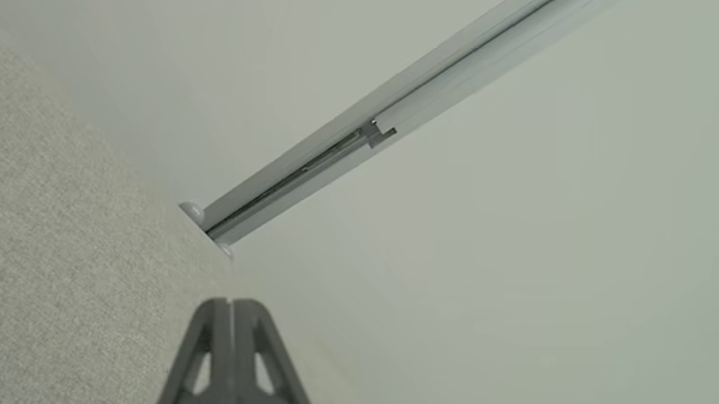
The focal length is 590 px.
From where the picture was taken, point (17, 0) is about 24.6 inches away.
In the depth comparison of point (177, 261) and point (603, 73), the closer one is point (177, 261).
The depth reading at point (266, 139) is 29.4 inches.
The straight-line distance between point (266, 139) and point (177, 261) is 15.7 inches.
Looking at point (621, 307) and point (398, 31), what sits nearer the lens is point (398, 31).
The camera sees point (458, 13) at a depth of 27.9 inches.
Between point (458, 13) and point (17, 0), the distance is 19.4 inches.
